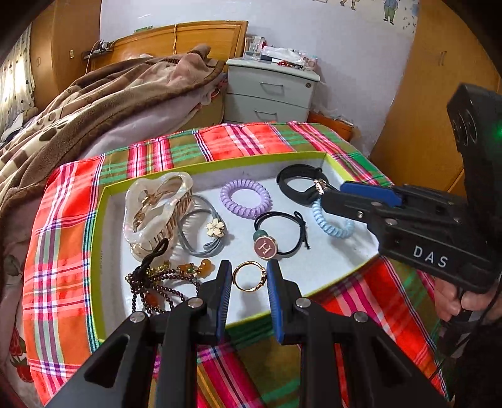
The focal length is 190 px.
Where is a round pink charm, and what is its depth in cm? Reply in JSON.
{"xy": [265, 245], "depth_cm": 16.0}
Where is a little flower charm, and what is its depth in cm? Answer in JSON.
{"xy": [215, 227], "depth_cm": 16.2}
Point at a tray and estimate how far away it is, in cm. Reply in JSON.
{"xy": [332, 258], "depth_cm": 17.2}
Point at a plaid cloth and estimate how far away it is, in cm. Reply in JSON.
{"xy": [246, 371], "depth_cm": 10.5}
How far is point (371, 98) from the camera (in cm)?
91.3
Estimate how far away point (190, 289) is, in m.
0.139
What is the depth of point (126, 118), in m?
0.369
